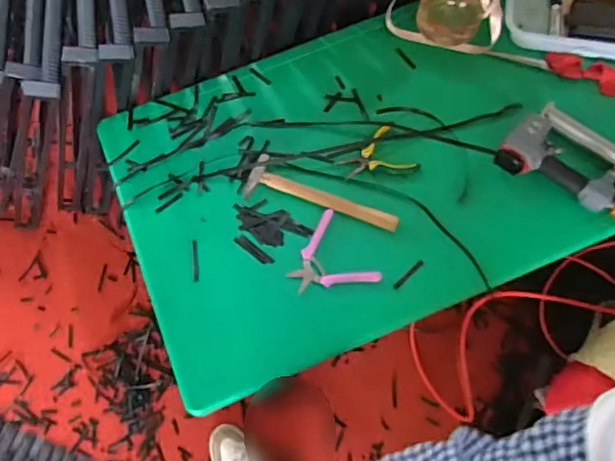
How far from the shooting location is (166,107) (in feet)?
3.531

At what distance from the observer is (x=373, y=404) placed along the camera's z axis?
131.9cm

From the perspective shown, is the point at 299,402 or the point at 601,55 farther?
the point at 299,402

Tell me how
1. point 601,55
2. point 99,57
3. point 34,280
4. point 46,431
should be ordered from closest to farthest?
point 99,57, point 601,55, point 46,431, point 34,280

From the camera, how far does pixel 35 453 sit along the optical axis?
1.384 feet

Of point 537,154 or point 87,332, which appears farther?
point 87,332

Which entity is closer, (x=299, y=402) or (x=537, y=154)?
(x=537, y=154)

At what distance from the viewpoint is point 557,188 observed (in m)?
0.978

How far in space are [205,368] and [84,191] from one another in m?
0.734

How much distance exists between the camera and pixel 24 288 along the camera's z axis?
142.1 cm

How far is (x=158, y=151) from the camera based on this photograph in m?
1.044

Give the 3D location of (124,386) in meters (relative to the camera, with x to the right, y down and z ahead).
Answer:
(-0.432, 0.364, 1.349)

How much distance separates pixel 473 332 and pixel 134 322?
80.9 centimetres

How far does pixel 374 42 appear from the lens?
109.4cm

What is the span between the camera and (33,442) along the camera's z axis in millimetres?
425

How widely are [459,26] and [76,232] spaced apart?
1.053 meters

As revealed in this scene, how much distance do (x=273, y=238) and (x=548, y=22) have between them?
0.670m

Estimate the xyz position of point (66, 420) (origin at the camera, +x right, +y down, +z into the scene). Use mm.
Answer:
(-558, 435, 1322)

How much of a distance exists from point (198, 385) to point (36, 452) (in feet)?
1.682

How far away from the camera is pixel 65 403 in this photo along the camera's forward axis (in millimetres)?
1334

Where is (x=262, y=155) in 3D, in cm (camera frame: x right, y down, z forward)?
(-8.1, -13.6, 101.3)

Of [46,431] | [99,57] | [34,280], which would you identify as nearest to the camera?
[99,57]

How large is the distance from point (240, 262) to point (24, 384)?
2.400ft
